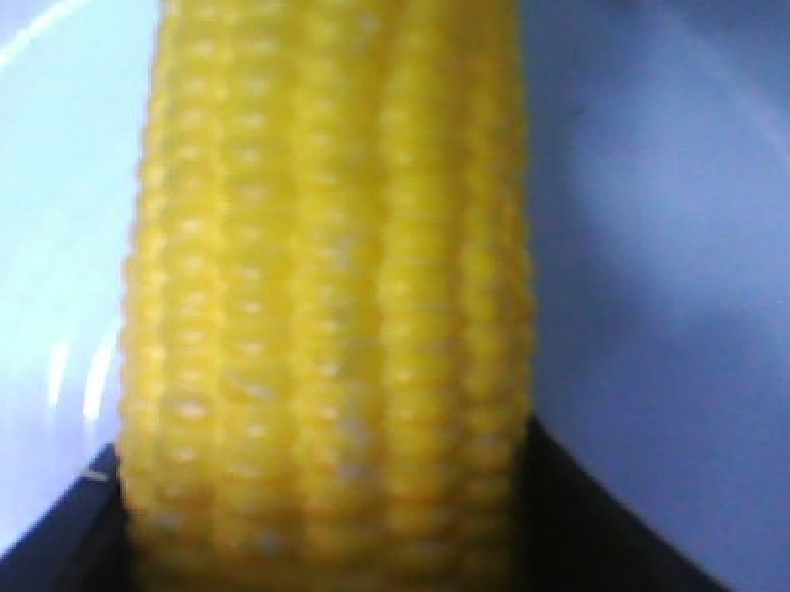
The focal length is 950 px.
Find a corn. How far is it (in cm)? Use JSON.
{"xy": [327, 336], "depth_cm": 8.9}
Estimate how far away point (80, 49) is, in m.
0.148
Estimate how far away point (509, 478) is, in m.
0.096
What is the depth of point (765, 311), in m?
0.130
